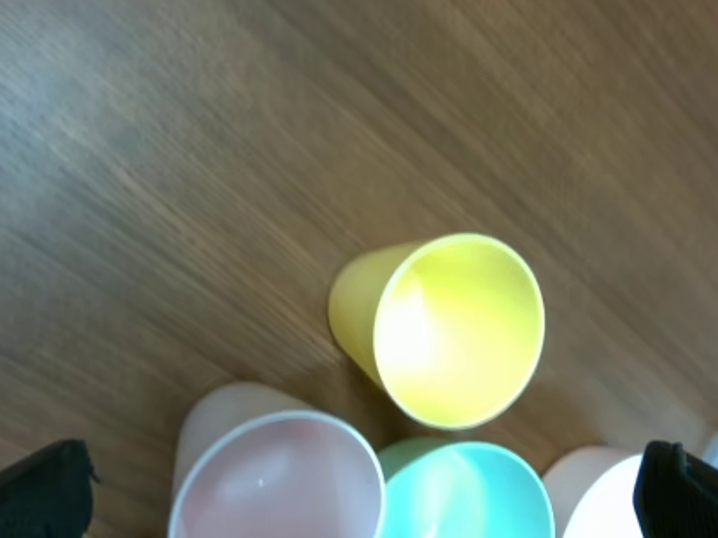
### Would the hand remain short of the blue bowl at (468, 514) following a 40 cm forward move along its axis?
no

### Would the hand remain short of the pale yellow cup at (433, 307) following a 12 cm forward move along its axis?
yes

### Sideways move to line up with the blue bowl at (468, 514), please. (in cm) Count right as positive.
+6

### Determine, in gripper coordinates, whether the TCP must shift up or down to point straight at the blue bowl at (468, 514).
down

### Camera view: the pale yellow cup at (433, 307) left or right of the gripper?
right

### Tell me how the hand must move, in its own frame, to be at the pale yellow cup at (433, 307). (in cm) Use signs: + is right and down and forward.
(+3, +7, +18)

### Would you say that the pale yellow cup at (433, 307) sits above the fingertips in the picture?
yes

